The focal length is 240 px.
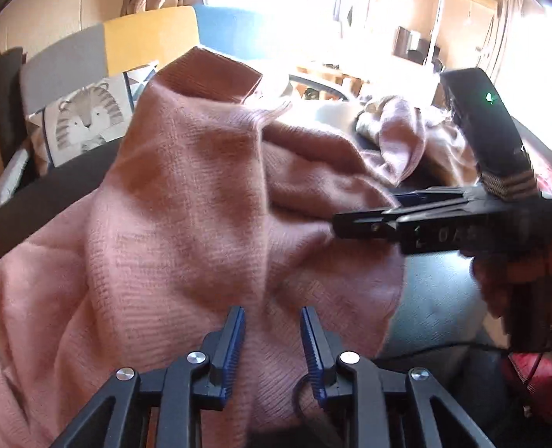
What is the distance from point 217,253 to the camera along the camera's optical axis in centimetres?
13.0

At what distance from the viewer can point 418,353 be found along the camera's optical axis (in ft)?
0.495

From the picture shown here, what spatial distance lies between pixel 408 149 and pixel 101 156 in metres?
0.498

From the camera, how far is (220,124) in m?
0.190

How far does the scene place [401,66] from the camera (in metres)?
1.298

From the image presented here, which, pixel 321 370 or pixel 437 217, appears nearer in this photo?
pixel 321 370

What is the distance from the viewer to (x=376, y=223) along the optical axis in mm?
164

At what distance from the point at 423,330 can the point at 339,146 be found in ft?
0.628

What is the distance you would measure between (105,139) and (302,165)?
71.5cm

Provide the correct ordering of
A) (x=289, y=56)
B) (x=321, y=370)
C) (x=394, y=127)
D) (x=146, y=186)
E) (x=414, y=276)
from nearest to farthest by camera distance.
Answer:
1. (x=321, y=370)
2. (x=146, y=186)
3. (x=414, y=276)
4. (x=394, y=127)
5. (x=289, y=56)

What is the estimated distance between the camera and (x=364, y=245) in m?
0.192

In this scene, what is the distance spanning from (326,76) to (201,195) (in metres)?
1.418

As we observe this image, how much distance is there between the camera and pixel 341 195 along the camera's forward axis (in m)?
0.211

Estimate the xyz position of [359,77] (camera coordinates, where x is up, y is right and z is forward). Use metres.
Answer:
(0.904, 0.503, 1.201)

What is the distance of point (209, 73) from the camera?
8.32 inches

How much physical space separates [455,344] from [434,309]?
0.043 m

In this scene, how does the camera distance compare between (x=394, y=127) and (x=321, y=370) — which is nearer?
(x=321, y=370)

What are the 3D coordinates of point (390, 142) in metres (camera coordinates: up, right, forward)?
(0.131, 0.179, 0.331)

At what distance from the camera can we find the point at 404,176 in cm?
30.6

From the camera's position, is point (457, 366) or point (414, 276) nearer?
point (457, 366)

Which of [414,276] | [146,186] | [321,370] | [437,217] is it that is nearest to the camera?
[321,370]

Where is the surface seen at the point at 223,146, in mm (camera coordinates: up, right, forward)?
(60, -40, 177)

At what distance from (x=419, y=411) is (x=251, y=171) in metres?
0.167
